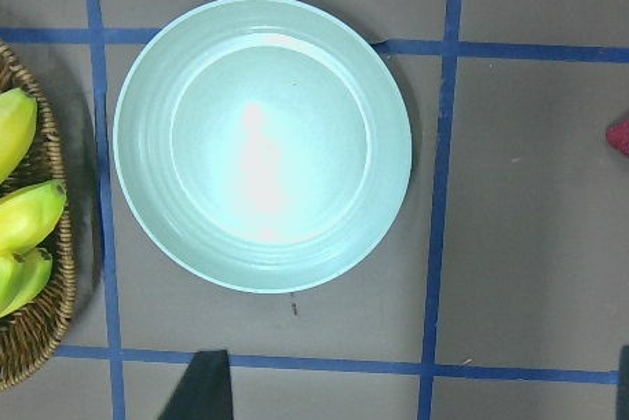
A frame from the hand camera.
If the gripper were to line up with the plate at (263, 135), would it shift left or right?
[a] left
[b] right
[a]
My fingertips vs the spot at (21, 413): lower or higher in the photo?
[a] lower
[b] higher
[b]
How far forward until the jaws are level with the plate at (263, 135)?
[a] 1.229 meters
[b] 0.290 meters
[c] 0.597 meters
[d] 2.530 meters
[b]
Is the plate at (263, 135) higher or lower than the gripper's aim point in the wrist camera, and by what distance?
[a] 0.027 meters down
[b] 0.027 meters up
[b]
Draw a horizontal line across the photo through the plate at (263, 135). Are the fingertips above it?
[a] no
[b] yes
[a]
